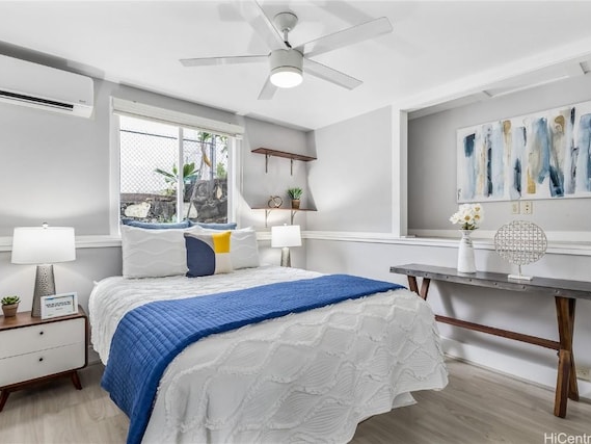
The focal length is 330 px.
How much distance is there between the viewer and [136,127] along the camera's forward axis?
10.4ft

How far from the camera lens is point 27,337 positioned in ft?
7.08

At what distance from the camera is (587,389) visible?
2.20 meters

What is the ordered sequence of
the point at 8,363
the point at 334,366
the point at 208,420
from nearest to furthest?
the point at 208,420 < the point at 334,366 < the point at 8,363

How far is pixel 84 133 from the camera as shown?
2.79 meters

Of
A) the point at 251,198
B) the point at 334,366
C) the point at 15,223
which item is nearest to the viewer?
the point at 334,366

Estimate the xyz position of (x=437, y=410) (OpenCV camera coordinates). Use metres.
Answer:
(0.89, 1.18, 2.07)

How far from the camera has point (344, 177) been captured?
4.02m

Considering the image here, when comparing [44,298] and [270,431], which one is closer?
[270,431]

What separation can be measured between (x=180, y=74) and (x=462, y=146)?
2.74 meters

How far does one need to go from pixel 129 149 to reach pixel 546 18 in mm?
3333

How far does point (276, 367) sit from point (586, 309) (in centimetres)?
226

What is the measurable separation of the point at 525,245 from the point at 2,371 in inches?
140

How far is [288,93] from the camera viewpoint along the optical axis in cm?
318

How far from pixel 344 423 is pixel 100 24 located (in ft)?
8.64

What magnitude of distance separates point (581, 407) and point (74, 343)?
3.41 m

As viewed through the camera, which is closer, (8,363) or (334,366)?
(334,366)

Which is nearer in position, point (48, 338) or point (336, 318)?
point (336, 318)

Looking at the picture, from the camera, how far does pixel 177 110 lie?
3.33 metres

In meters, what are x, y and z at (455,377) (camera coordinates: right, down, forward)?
(1.23, 1.19, 2.53)

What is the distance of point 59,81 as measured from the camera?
246 cm

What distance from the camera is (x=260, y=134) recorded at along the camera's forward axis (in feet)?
13.3

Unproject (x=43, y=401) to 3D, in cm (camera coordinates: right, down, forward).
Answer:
(-164, 117, 216)
